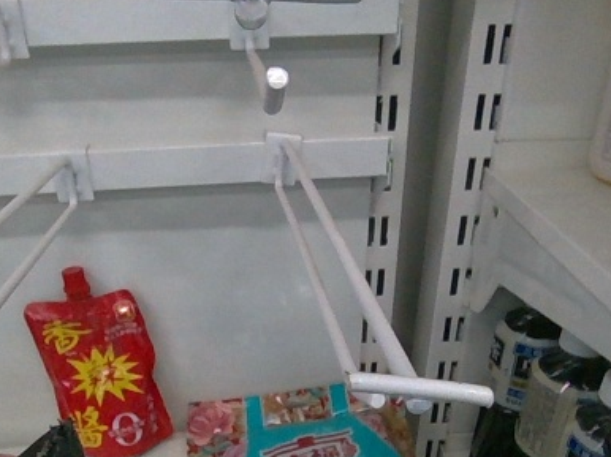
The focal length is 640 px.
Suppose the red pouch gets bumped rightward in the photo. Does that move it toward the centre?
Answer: yes
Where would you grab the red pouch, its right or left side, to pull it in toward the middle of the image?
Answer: right
